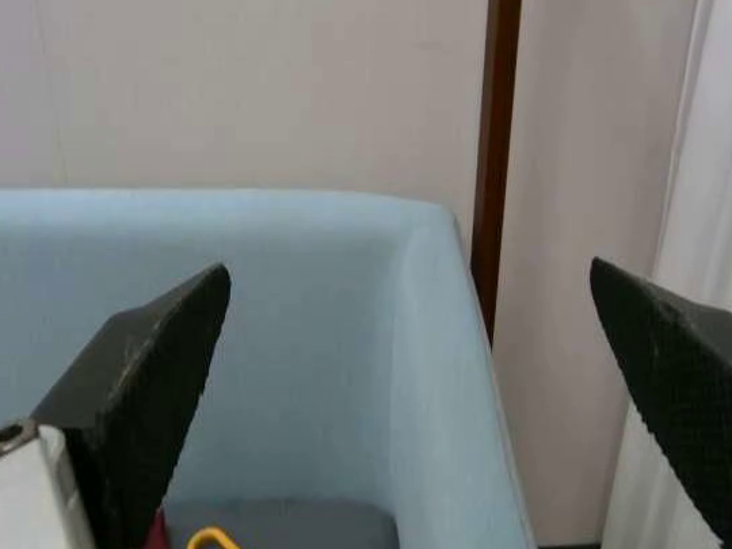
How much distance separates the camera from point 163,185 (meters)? Around 0.807 m.
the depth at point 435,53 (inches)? Approximately 30.2 in.
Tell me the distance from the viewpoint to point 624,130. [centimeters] It's 75.4 cm away.
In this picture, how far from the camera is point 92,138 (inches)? Looks like 31.0 in.
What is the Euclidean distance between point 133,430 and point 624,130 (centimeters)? That's roughly 86.0 cm.
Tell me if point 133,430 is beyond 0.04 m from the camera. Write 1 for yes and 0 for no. 1
